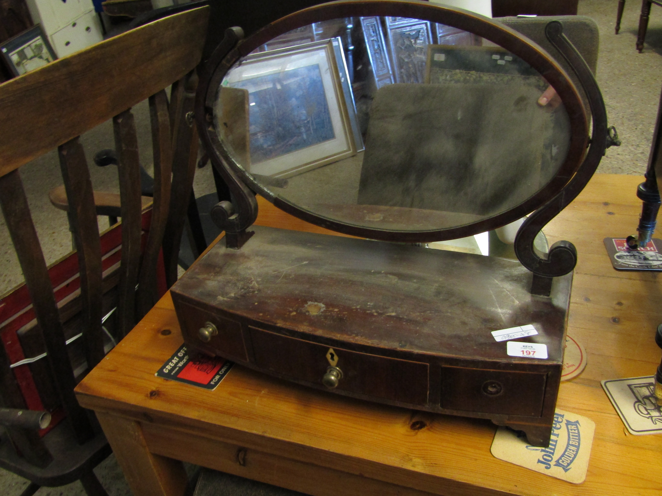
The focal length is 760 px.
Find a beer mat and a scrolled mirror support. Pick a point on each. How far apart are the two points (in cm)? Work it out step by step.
Beer mat: at (557, 452), depth ≈ 77.0 cm
Scrolled mirror support: at (580, 179), depth ≈ 74.5 cm
Gap across the image ≈ 27.4 cm
Depth gap = 77.0 - 74.5 = 2.5 cm
Total distance = √(gap across the image² + depth gap²) = √(27.4² + 2.5²) = 27.5 cm
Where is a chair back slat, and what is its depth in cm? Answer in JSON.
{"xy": [84, 243], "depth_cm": 89.5}
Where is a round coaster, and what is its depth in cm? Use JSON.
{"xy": [573, 359], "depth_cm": 86.3}
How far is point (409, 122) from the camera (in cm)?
82.6
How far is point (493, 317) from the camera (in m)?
0.785
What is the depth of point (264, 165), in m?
0.892
